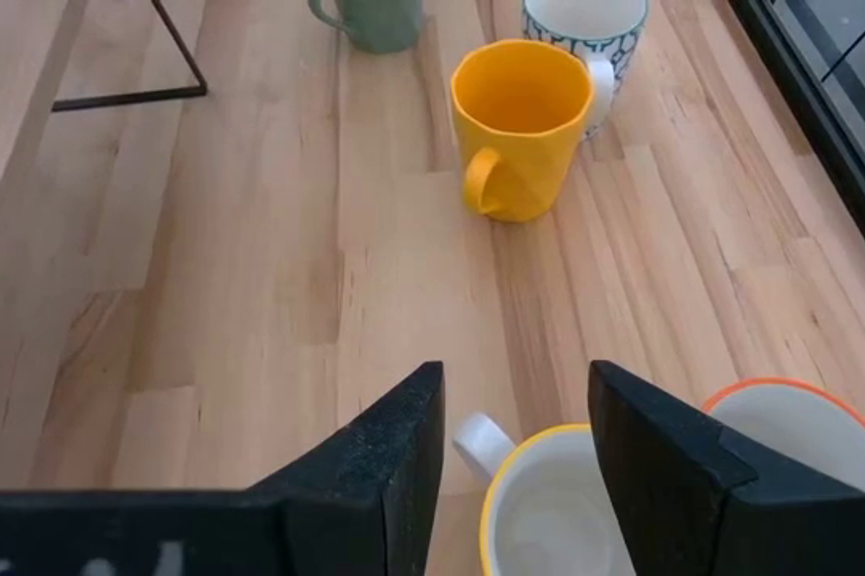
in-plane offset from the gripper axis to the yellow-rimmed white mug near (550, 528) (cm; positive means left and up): [-2.7, -15.7]
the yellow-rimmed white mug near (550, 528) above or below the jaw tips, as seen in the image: below
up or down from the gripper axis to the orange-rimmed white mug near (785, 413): down
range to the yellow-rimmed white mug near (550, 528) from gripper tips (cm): 19.6
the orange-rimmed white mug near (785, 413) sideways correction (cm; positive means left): -12.5
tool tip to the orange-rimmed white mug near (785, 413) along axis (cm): 9.8
